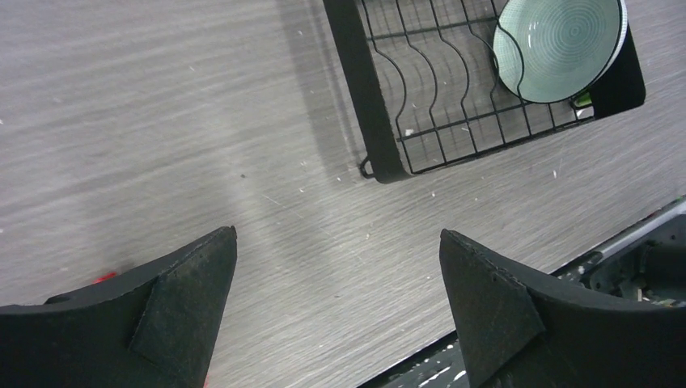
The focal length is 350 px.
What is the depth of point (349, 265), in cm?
30.2
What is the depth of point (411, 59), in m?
0.331
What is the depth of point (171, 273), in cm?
9.4
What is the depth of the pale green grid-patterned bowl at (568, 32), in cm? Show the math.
Physical size ≈ 10.8 cm
Opposite edges: (493, 51), (619, 51)
Size in pixels = 619 - 493 = 126 px
Depth = focal length · physical size / size in pixels = 350 · 10.8 / 126 = 30.0 cm
